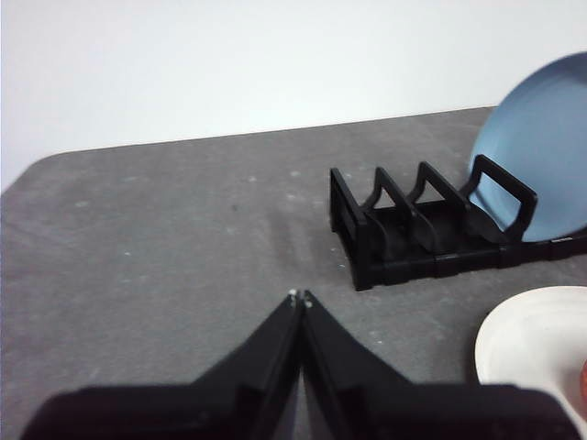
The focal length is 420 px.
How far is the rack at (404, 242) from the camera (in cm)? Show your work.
True size: about 20.9 cm
Edge pixels: (332, 231), (536, 199)
Apparent size = sqrt((536 - 332)^2 + (231 - 199)^2) = 206 px
Depth = focal length * true size / apparent size = 420 * 20.9 / 206 = 42.6 cm
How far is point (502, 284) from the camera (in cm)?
40.0
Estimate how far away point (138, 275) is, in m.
0.439
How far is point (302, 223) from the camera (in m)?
0.511
